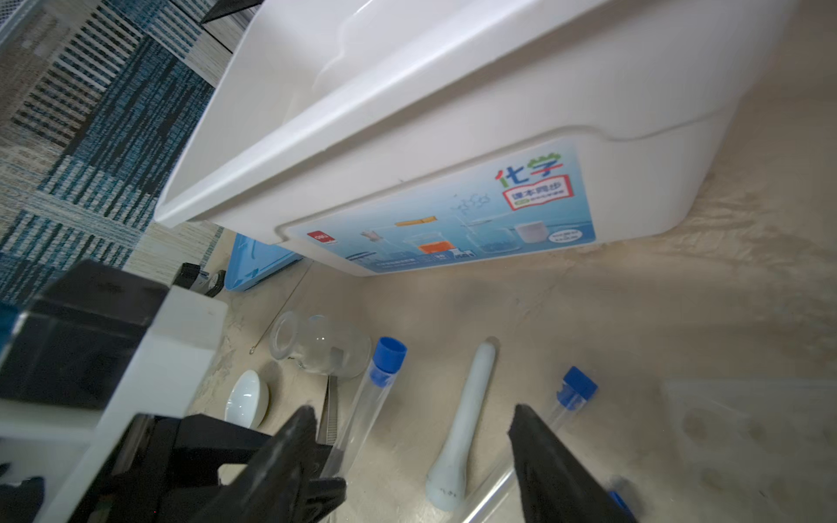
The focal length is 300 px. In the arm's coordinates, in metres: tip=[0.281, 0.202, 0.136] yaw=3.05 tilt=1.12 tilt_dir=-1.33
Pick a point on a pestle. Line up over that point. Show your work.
Pestle: pixel (467, 406)
Where the gripper would land: (522, 435)
Gap right in the picture ≈ -0.033 m
Gap up in the picture ≈ 0.017 m
Picture right, in the arm's axes = (cos(yaw), sin(yaw)) = (cos(3.05), sin(3.05)) = (-0.996, 0.091)
Picture up, in the arm's axes = (-sin(yaw), cos(yaw)) = (-0.091, -0.996)
Move = gap right × picture right + gap up × picture up = -0.033 × (-0.996, 0.091) + 0.017 × (-0.091, -0.996) = (0.031, -0.020) m
New position = tip + move = (0.281, 0.202) + (0.031, -0.020) = (0.312, 0.182) m
Distance to move = √(0.031² + (-0.020)²) = 0.037 m
Lined up already (within 0.02 m)? 0.037 ≥ 0.02, so no
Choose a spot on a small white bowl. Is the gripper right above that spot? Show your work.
Small white bowl: pixel (247, 401)
Where the gripper would land: (522, 435)
Gap right in the picture ≈ -0.297 m
Gap up in the picture ≈ 0.039 m
Picture right, in the arm's axes = (cos(yaw), sin(yaw)) = (cos(3.05), sin(3.05)) = (-0.996, 0.091)
Picture up, in the arm's axes = (-sin(yaw), cos(yaw)) = (-0.091, -0.996)
Move = gap right × picture right + gap up × picture up = -0.297 × (-0.996, 0.091) + 0.039 × (-0.091, -0.996) = (0.292, -0.066) m
New position = tip + move = (0.281, 0.202) + (0.292, -0.066) = (0.573, 0.136) m
Distance to move = √(0.292² + (-0.066)²) = 0.299 m
Lined up (within 0.02 m)? 0.299 ≥ 0.02, so no
